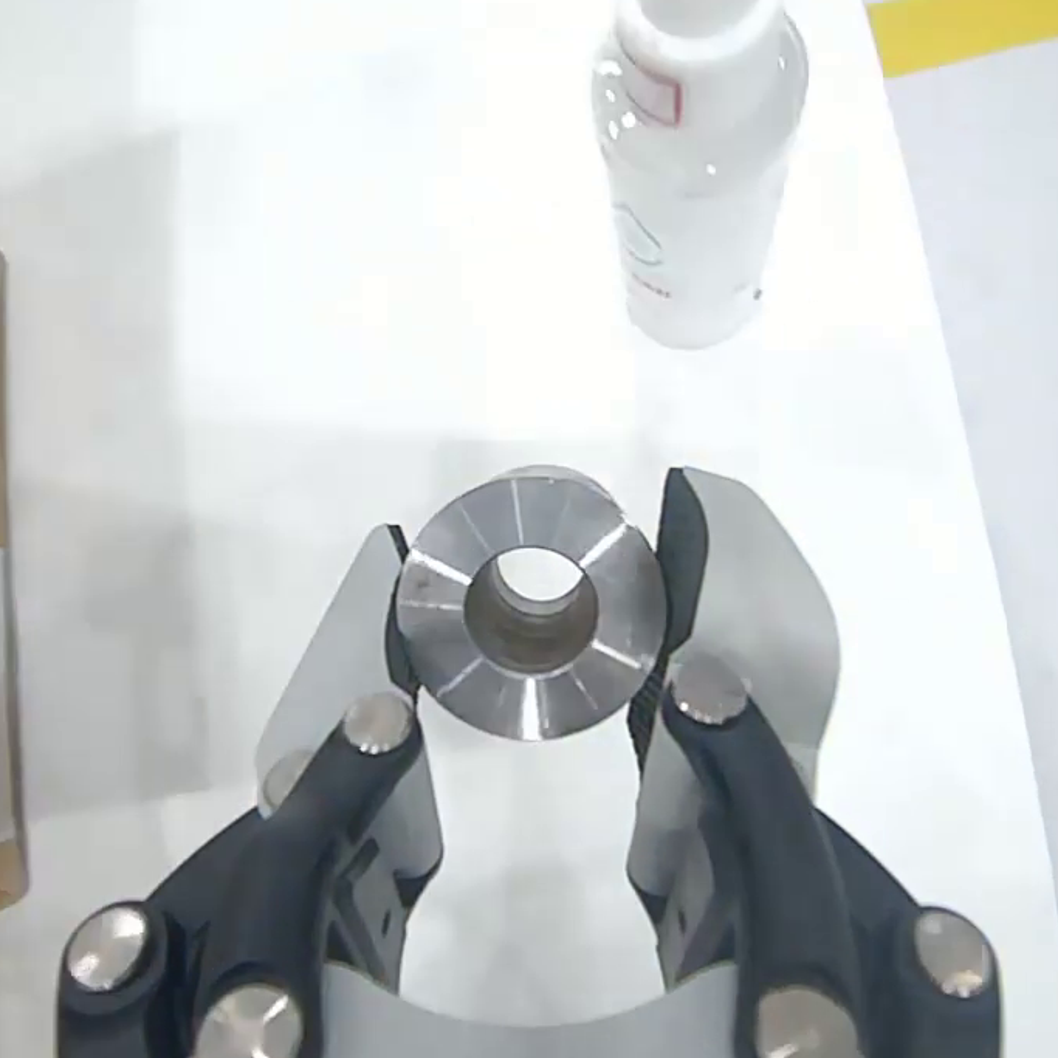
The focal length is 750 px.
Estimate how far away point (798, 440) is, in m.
0.224
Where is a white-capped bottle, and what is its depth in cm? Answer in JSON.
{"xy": [699, 75], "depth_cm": 11.4}
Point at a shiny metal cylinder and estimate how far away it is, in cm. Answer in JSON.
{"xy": [519, 666], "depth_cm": 10.3}
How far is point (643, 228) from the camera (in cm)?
15.9
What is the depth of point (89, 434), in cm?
26.1
